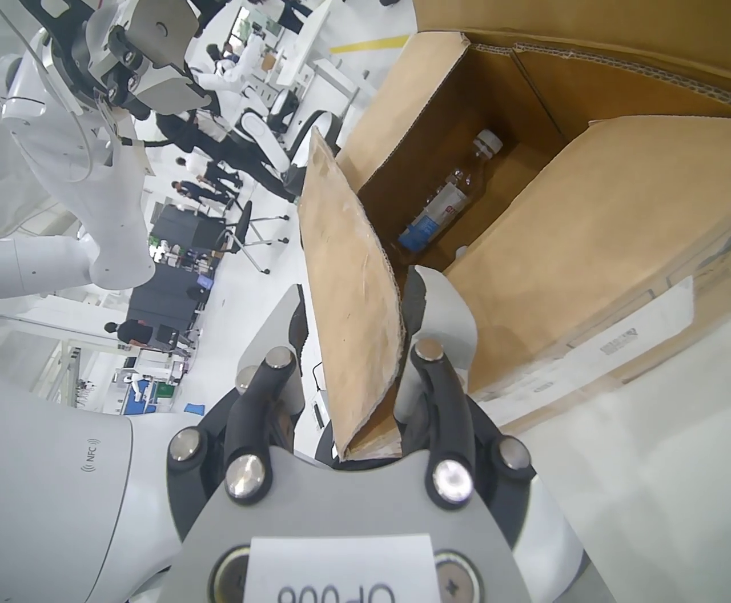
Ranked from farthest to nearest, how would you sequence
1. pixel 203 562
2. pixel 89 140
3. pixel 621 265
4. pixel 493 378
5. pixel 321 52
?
pixel 321 52
pixel 89 140
pixel 493 378
pixel 621 265
pixel 203 562

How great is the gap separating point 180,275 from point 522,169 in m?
3.955

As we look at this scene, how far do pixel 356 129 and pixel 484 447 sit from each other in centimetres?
30.8

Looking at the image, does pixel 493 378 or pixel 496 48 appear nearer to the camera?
pixel 493 378

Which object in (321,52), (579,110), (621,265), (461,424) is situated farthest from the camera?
(321,52)

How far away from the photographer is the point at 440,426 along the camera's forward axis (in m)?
0.066

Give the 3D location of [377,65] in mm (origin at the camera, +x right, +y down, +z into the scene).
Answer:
(184, -1731, 2020)

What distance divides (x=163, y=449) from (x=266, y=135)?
86.66 inches

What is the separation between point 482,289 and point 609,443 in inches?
6.50

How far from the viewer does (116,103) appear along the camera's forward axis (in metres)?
0.156

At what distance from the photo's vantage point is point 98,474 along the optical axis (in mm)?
257

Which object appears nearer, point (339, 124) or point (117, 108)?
point (117, 108)

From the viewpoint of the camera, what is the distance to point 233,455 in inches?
2.39

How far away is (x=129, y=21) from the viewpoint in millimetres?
146

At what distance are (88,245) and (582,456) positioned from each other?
0.656 meters

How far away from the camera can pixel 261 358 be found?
0.089 metres

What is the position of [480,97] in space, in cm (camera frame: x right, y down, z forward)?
(11.7, -18.0, 24.2)

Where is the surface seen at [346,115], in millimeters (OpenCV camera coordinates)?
(-64, -1525, 2331)

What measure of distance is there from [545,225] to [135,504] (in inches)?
16.53

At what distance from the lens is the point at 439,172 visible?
0.292 m

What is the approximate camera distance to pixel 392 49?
190.2 cm

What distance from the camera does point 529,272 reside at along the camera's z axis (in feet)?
0.401

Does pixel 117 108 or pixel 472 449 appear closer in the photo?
pixel 472 449
